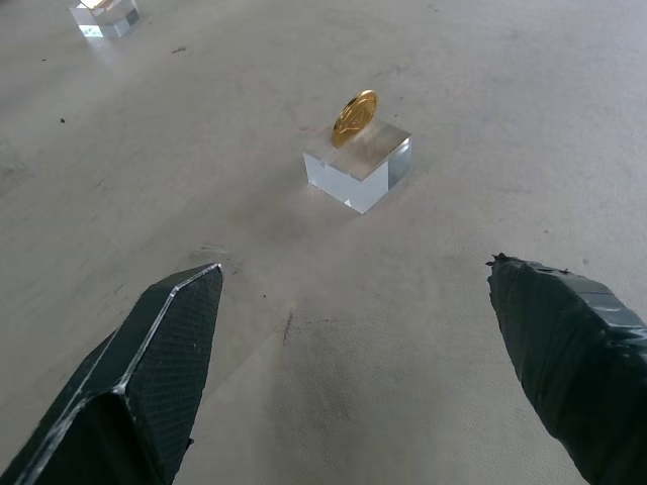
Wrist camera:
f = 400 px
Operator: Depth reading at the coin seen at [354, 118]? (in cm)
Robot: 14.6 cm
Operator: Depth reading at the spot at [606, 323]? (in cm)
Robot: 6.4 cm
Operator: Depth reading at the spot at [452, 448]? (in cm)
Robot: 9.2 cm
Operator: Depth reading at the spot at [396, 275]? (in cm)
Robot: 12.5 cm
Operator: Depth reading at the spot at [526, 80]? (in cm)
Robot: 17.5 cm
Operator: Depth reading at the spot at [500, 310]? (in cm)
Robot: 9.5 cm
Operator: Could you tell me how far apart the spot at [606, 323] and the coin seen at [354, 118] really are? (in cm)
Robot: 10.6 cm
